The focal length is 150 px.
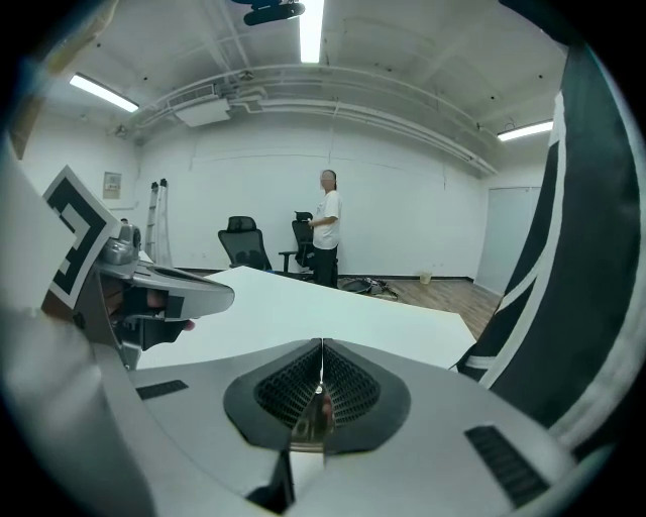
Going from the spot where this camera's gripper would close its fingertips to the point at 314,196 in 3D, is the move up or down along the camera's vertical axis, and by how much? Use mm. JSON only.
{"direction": "up", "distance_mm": 1175}

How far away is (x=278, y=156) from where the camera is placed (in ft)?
7.13

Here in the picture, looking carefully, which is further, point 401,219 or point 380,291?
point 401,219

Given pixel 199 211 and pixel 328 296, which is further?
pixel 199 211

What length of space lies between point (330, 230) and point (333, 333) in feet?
5.14

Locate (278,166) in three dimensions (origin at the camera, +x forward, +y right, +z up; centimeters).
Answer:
(221.8, -75.3, 161.4)

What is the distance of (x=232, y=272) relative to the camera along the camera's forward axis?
613 millimetres

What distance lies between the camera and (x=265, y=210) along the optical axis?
2.38 meters

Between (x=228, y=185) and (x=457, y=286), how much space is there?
16.777ft

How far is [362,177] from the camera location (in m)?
2.44

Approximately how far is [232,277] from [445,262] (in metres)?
4.17

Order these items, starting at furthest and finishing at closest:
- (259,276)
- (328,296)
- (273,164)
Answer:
(273,164)
(259,276)
(328,296)

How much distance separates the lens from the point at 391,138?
229.8cm

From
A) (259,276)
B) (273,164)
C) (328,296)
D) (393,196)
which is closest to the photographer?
(328,296)

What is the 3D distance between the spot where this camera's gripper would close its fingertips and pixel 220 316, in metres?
0.34

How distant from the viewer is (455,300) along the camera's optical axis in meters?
2.17

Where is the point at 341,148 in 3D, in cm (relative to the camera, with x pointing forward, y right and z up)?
(227.0, 31.7, 199.0)

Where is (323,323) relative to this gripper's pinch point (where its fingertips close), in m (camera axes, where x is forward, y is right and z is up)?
(0.236, 0.007, -0.088)

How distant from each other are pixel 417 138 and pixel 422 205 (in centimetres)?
131.2

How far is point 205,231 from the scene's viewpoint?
2313 mm

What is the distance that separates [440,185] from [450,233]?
3.737 ft

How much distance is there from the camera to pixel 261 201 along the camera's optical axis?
233.0cm

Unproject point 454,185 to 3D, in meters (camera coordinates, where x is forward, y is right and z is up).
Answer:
(2.652, 3.057, 1.818)

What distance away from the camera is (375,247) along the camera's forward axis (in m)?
2.81

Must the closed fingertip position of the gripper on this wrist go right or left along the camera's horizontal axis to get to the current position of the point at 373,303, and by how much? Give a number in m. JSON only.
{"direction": "right", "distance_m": 0.160}

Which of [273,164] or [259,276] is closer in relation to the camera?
[259,276]

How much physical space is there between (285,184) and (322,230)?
123.0 centimetres
